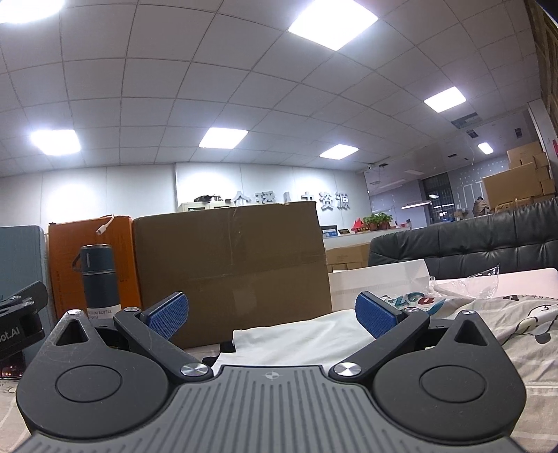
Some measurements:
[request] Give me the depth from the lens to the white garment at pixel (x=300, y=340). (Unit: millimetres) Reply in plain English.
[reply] The distance from the camera to the white garment at pixel (x=300, y=340) is 345 millimetres.
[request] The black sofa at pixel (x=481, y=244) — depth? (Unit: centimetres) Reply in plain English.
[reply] The black sofa at pixel (x=481, y=244) sits 113.6 centimetres from the camera.
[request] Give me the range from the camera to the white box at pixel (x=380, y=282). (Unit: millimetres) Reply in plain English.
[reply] Along the camera's viewing axis, the white box at pixel (x=380, y=282) is 618 millimetres out.
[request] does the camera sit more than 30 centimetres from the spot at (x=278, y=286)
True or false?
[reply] true
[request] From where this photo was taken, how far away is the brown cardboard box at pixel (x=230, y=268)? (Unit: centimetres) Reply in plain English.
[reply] The brown cardboard box at pixel (x=230, y=268) appears at a camera distance of 53.4 centimetres.
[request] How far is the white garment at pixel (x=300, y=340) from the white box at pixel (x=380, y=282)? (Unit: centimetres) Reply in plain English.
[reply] A string stretched from the white garment at pixel (x=300, y=340) to the white box at pixel (x=380, y=282) would measure 36.4 centimetres.
